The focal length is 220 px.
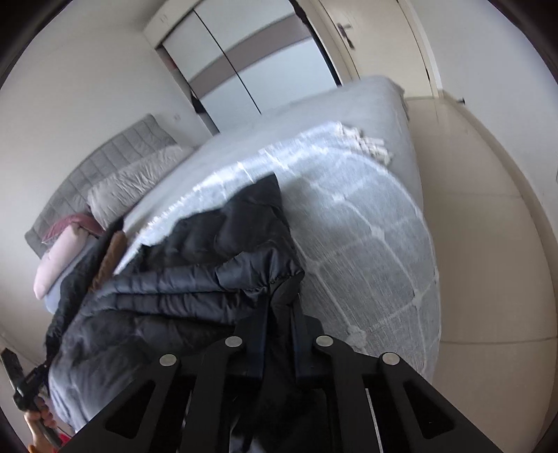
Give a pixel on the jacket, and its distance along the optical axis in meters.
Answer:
[195, 278], 0.181 meters

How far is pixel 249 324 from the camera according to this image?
0.094 metres

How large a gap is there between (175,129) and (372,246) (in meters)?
2.549

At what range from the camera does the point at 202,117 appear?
7.361ft

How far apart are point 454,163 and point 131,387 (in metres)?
1.291

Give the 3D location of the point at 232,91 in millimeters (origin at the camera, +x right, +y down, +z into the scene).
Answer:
(-505, -1651, 1873)

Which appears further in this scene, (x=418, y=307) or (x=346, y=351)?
(x=418, y=307)

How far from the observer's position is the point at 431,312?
0.527ft

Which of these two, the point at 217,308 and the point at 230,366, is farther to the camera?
the point at 217,308

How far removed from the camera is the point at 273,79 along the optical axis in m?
1.637

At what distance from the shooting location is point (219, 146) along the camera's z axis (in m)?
1.053

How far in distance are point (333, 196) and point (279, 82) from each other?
2.036 m

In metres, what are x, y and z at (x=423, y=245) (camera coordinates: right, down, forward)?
(0.153, 0.002, 0.191)

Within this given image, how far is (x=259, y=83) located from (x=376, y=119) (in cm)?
191.3

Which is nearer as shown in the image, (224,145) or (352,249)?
(352,249)

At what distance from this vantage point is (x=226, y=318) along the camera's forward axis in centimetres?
16.8

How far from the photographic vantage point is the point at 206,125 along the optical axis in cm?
231.0

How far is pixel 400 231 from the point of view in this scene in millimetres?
193
